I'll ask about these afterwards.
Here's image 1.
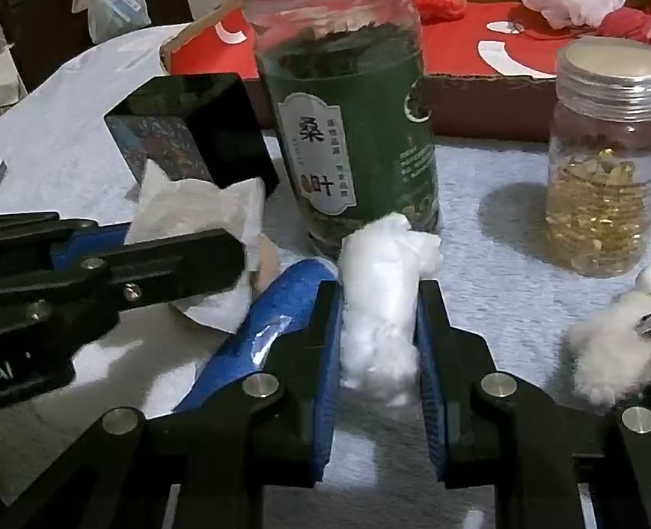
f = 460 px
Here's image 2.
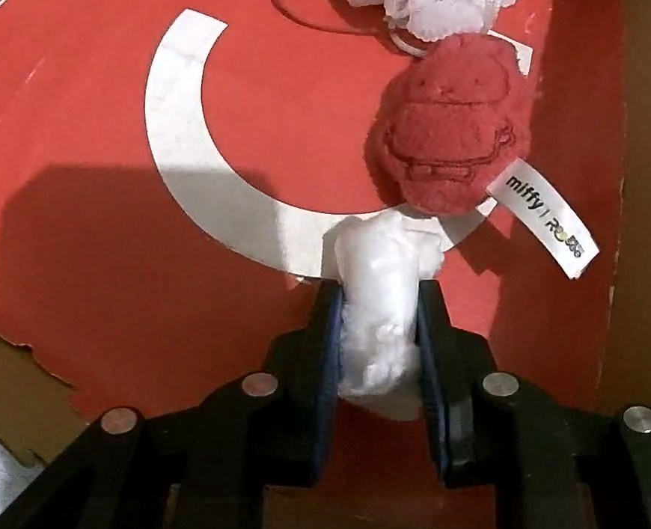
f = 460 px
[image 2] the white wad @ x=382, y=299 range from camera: 109 mm
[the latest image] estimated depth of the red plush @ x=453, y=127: 117 mm
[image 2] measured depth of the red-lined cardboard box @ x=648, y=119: 113 mm
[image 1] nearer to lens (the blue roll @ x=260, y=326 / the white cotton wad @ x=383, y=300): the white cotton wad
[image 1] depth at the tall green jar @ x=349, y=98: 127 mm
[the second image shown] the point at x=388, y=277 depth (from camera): 110 mm
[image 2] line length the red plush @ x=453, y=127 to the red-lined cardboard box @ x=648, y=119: 67 mm
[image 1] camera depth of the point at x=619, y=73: 102 mm
